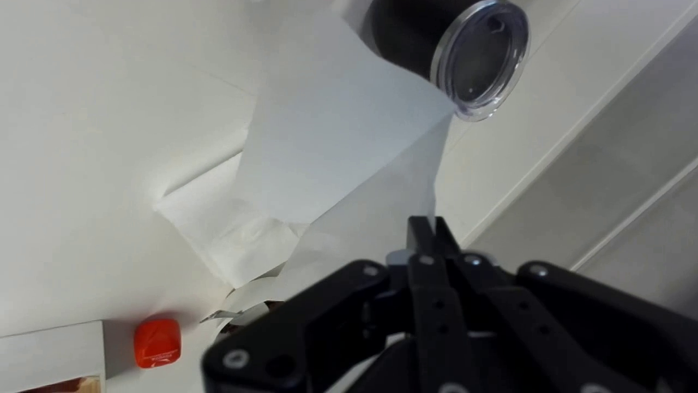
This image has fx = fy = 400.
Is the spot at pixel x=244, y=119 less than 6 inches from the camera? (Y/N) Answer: N.
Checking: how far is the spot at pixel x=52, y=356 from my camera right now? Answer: Around 15.9 inches.
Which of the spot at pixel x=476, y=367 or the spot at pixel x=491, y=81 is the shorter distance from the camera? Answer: The spot at pixel x=476, y=367.
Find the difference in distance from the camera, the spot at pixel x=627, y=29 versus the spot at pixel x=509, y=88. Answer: Around 8.7 inches.
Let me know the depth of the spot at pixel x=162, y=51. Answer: Around 11.7 inches.
